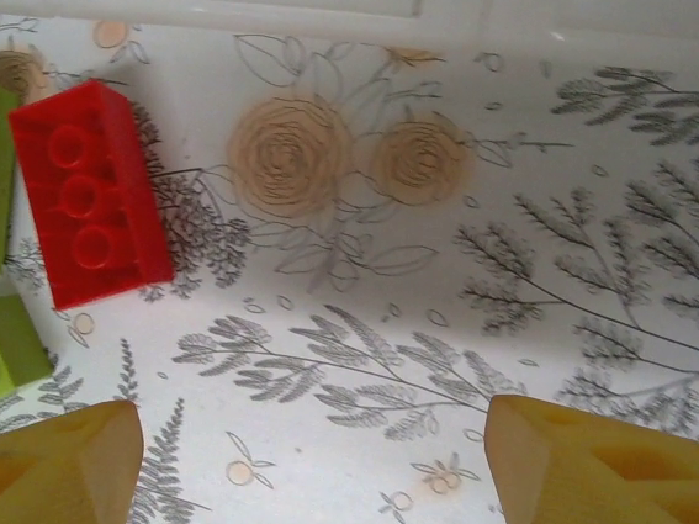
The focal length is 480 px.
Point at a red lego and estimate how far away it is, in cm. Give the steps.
Position in the image: (88, 196)
Edge pixels: (63, 91), (116, 294)
Size in pixels = √((116 − 63)² + (294 − 91)²) = 210 px
True size ≈ 6.3 cm
Depth = focal length × true size / size in pixels = 480 × 6.3 / 210 = 14.4 cm
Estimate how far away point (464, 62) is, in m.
0.15
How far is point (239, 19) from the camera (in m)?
0.13
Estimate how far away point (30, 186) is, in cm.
14.7
